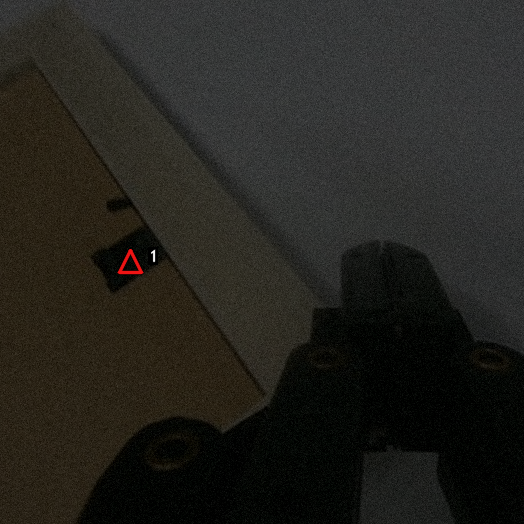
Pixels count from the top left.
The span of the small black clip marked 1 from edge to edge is 1.9 centimeters.
